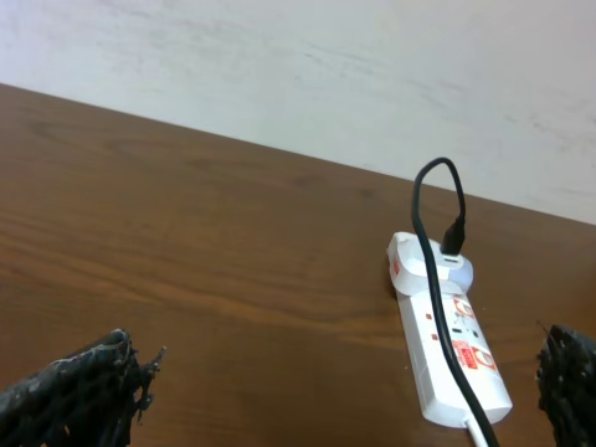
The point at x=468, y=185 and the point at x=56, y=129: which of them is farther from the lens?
The point at x=468, y=185.
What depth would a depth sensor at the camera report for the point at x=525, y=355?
34.0 cm.
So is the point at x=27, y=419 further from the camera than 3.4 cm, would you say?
Yes.
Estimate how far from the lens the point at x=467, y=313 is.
33.7 cm.
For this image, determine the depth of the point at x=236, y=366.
28.2 cm.
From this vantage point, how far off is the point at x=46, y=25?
55.7 cm.
